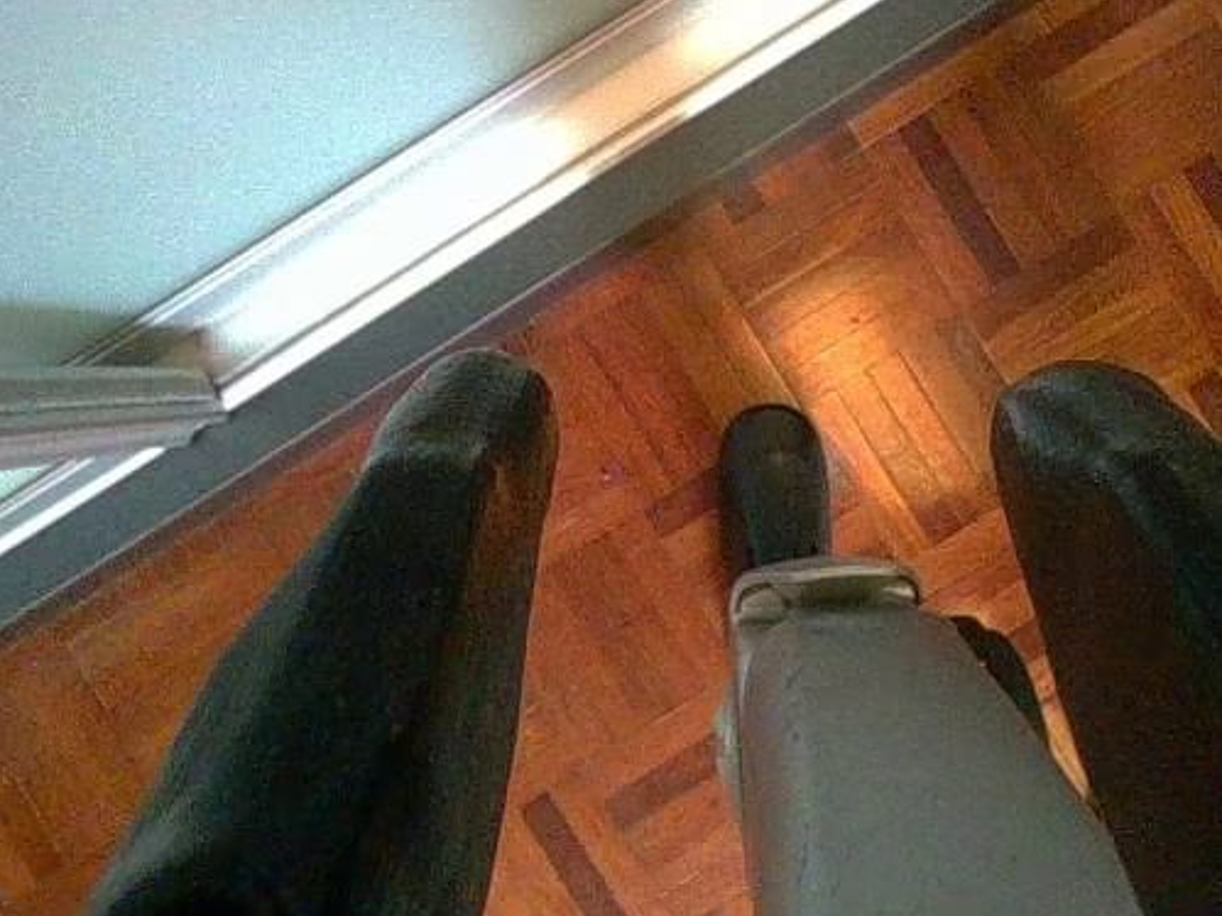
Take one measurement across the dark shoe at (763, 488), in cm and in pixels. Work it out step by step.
True size ≈ 6.5 cm
Edge pixels: (723, 491), (826, 485)
Apparent size = √((826 − 723)² + (491 − 485)²) = 103 px
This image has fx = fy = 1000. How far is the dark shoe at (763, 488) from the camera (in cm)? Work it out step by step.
Depth = focal length × true size ÷ apparent size = 1000 × 6.5 ÷ 103 = 63.1 cm
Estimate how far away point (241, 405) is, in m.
0.59
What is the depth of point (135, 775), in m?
0.65
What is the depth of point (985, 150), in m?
0.66
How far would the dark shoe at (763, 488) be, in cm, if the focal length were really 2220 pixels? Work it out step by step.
Depth = focal length × true size ÷ apparent size = 2220 × 6.5 ÷ 103 = 140.1 cm
